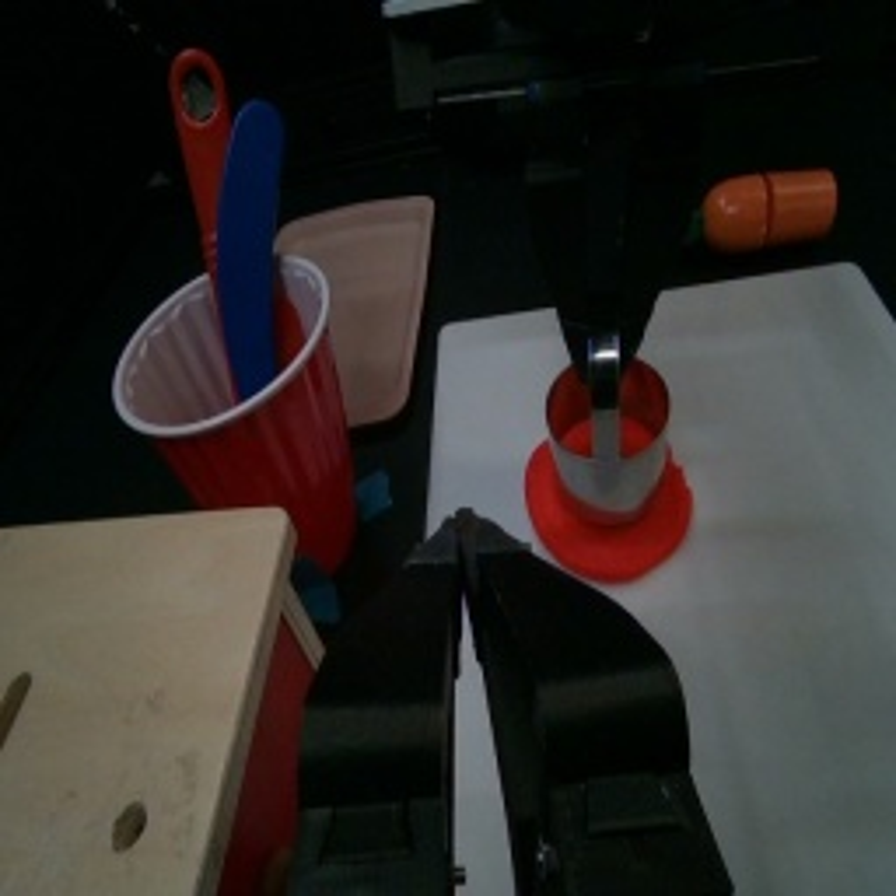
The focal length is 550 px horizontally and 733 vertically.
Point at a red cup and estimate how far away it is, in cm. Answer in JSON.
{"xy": [278, 456], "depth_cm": 23.2}
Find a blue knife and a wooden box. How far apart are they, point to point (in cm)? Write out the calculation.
Blue knife: pixel (250, 218), depth ≈ 25.8 cm
Wooden box: pixel (124, 701), depth ≈ 15.1 cm
Difference across the image ≈ 13.6 cm
Depth difference = 25.8 - 15.1 = 10.7 cm
Distance = sqrt(difference across the image^2 + depth difference^2) = sqrt(13.6^2 + 10.7^2) = 17.3 cm
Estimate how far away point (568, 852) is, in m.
0.07
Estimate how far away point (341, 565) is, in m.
0.30
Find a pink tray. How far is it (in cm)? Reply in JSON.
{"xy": [365, 260], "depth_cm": 47.6}
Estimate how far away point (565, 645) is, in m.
0.08
